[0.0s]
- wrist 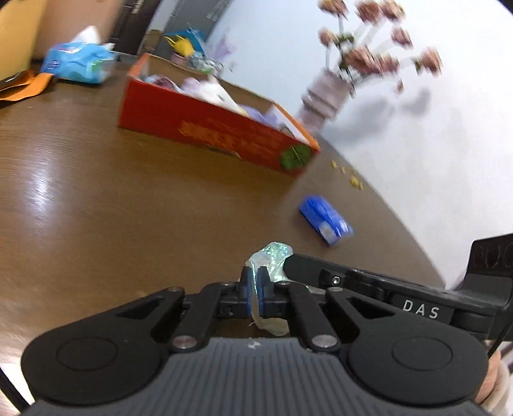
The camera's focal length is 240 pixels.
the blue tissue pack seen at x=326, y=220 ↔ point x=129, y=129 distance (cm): 29.3
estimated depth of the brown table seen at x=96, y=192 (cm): 18.0
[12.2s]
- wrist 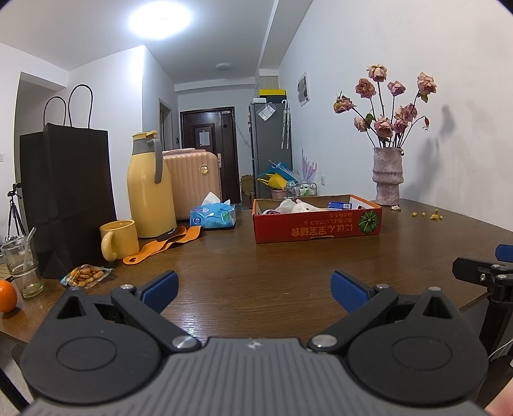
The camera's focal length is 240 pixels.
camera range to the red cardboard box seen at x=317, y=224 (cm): 55.1
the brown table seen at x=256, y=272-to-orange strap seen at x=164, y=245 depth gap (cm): 13.9
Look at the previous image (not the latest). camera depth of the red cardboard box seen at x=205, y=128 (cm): 30.7
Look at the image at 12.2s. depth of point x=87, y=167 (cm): 46.2
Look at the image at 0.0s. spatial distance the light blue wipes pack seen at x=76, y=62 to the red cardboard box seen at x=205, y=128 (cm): 28.2
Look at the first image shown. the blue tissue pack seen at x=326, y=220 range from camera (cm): 31.6
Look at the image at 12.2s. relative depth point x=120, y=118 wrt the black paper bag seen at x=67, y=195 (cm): 219.4
